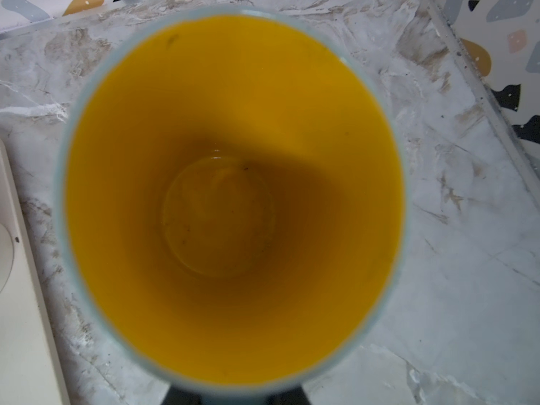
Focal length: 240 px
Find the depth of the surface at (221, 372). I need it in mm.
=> Around 54 millimeters.
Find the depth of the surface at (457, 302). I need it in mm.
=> Around 214 millimeters.
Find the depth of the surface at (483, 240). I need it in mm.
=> Around 227 millimeters.
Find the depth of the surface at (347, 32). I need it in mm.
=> Around 269 millimeters.
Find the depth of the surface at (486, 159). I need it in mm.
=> Around 244 millimeters.
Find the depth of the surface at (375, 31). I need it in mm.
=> Around 271 millimeters.
